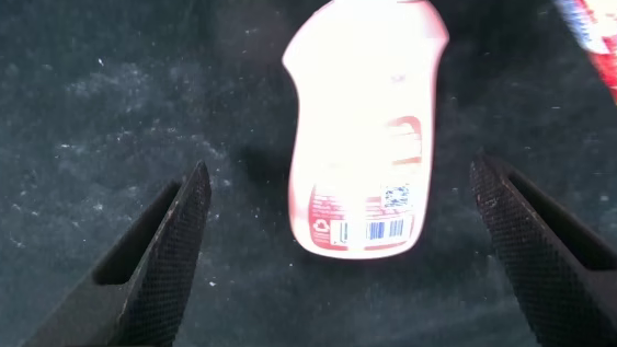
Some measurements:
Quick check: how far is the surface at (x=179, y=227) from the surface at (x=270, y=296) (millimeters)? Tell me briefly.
Looks like 105 mm.
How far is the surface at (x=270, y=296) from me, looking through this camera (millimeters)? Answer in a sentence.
It's about 187 mm away.
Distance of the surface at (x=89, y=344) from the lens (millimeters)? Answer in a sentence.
It's roughly 61 mm from the lens.
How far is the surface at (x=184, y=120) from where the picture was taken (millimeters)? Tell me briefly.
Roughly 141 mm from the viewpoint.
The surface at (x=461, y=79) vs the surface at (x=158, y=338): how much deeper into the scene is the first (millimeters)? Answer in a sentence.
The gap is 55 mm.
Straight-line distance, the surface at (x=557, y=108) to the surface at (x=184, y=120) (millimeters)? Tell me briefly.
roughly 149 mm
